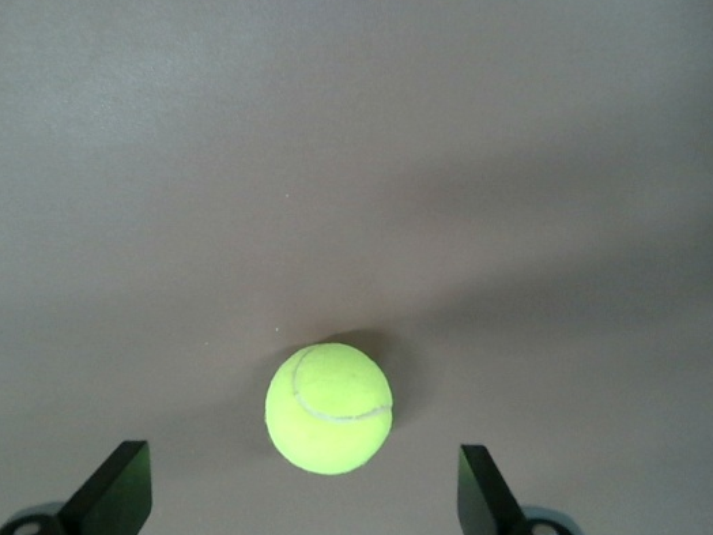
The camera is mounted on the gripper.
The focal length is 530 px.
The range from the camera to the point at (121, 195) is 27 cm.
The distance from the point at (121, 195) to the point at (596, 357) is 27 cm.
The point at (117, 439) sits 31 cm from the camera.
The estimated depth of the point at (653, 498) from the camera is 32 cm.
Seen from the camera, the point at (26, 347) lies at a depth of 30 cm.
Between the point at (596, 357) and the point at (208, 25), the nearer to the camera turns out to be the point at (208, 25).
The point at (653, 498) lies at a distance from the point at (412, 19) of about 31 cm.
